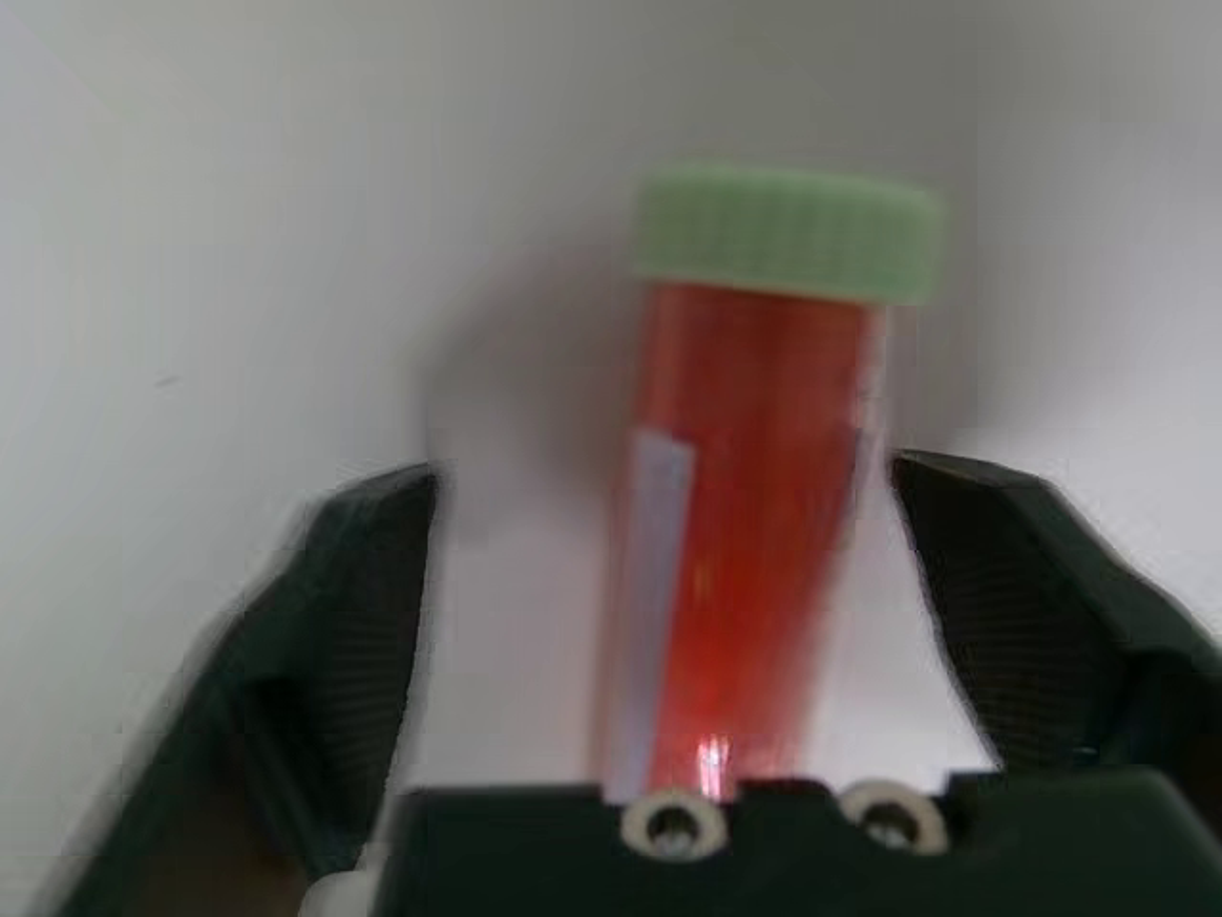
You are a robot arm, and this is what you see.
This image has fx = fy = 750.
Operator: I'd like the distance from the camera to the green cap @ (x=770, y=230). No need to be exact.
Robot: roughly 0.08 m
